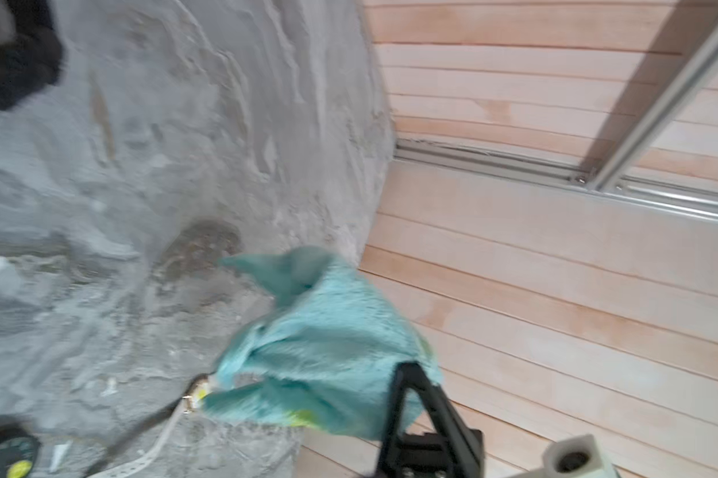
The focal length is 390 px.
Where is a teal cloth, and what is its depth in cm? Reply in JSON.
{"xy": [321, 352], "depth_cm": 24.8}
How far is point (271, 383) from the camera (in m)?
0.263
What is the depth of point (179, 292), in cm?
31.9
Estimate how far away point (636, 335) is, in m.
0.663
